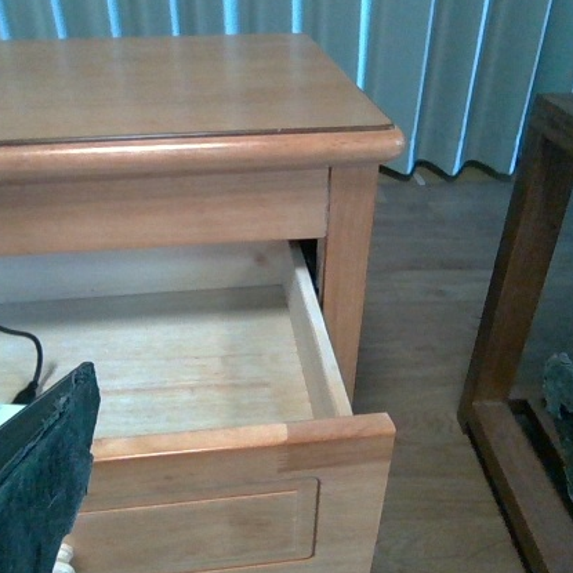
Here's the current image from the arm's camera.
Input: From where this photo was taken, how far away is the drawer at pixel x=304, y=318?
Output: 42.8cm
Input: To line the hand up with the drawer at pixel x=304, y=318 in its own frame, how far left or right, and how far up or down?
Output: 1.9cm right, then 18.8cm down
